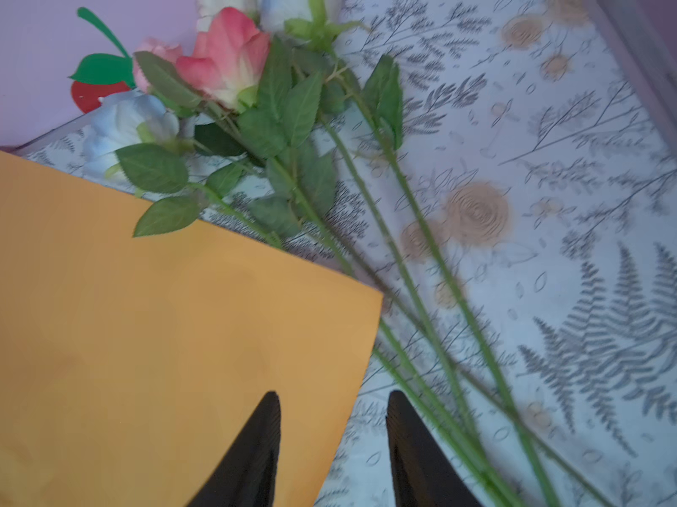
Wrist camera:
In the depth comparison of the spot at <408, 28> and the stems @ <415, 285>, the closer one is the stems @ <415, 285>.
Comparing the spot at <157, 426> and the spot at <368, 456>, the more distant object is the spot at <157, 426>.
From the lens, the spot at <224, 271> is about 10 inches away.
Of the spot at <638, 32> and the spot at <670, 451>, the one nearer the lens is the spot at <670, 451>.
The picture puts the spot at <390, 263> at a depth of 8 inches.
